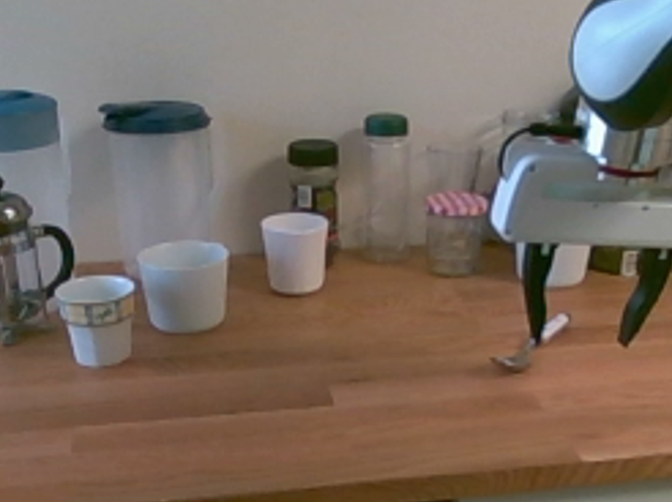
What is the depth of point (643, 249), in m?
0.949
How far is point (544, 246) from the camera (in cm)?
92.1
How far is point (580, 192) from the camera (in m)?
0.897
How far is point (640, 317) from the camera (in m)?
0.966
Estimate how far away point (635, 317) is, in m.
0.966
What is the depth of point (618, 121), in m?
0.740
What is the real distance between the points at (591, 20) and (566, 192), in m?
0.186
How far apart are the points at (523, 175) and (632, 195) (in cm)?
9.8
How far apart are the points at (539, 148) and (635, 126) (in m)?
0.155
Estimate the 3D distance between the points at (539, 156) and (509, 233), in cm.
6.7
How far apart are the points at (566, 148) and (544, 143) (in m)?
0.019
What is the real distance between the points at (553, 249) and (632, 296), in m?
0.097
